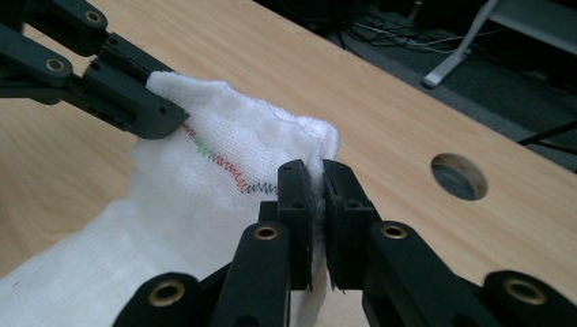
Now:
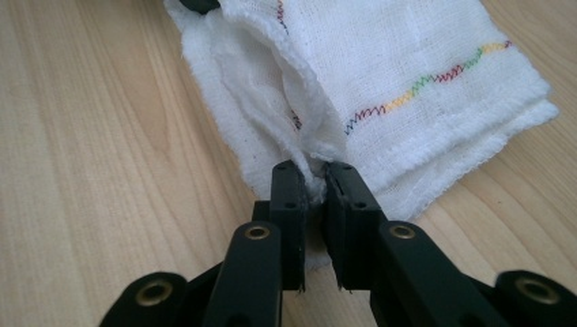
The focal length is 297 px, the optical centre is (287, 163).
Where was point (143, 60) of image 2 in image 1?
out of view
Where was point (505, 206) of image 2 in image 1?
out of view
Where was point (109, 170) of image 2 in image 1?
out of view
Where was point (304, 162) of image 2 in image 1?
moved
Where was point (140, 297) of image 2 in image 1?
on the gripper
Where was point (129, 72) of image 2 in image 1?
out of view
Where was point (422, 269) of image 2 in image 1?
on the gripper
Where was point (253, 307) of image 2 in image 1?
on the gripper
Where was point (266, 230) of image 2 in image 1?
on the gripper
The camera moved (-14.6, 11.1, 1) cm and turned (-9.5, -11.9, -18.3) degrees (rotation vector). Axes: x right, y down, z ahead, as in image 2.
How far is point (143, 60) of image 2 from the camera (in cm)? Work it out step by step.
Same point in image 1: out of view, so can't triangulate
Estimated depth ≈ 13.7 cm
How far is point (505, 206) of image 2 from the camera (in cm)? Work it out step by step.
Same point in image 1: out of view, so can't triangulate
Estimated depth ≈ 12.8 cm
